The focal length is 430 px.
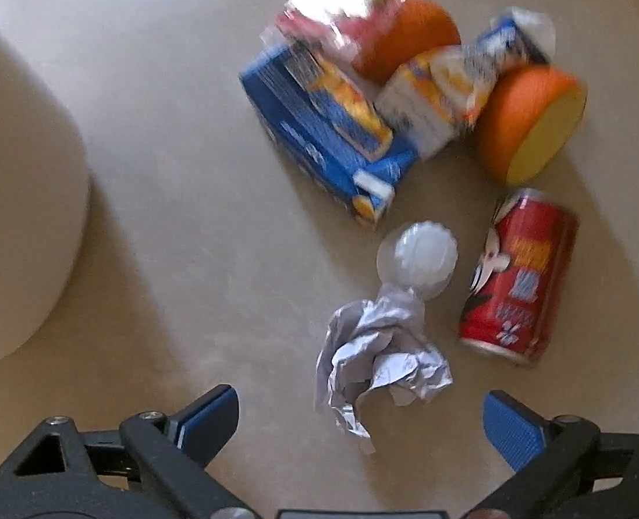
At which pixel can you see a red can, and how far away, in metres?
(519, 279), 0.211 metres

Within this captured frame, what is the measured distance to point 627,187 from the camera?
0.866 feet

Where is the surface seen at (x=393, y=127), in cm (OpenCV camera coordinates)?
(4.1, -7.5, 23.3)

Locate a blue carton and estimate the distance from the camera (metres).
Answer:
[319,128], 0.239 metres

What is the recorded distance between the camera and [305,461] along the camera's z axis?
0.240 metres

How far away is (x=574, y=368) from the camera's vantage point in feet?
0.795

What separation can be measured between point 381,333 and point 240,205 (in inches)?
4.69

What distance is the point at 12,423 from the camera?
0.248 metres

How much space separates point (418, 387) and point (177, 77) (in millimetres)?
273

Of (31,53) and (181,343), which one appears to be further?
(31,53)

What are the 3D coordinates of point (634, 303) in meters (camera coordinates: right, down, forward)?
(0.225, 0.028, 0.248)

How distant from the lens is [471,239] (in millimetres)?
248

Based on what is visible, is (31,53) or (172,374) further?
(31,53)

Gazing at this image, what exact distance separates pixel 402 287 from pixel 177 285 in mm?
138

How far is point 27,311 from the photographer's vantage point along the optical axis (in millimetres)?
207

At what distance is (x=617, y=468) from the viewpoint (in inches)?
2.69

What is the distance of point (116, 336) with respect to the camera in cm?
25.8

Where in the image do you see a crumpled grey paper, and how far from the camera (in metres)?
(377, 355), 0.232 metres

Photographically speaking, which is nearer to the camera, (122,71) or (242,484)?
(242,484)

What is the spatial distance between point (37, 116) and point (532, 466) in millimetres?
236

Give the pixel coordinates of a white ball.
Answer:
[418,259]
